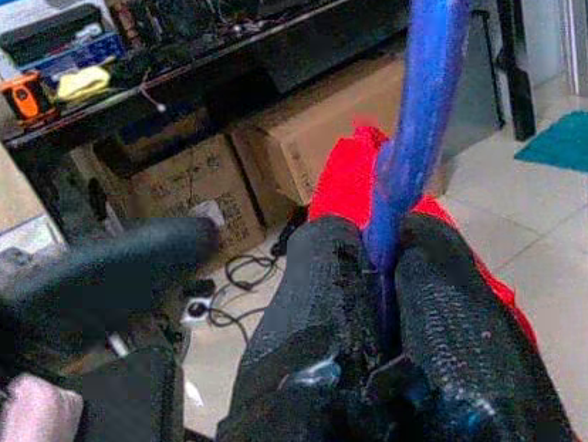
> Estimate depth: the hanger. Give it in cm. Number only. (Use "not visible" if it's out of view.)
not visible
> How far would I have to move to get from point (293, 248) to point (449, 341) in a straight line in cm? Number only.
2.8
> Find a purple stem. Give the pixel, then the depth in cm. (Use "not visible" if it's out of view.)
(425, 67), 5.9 cm
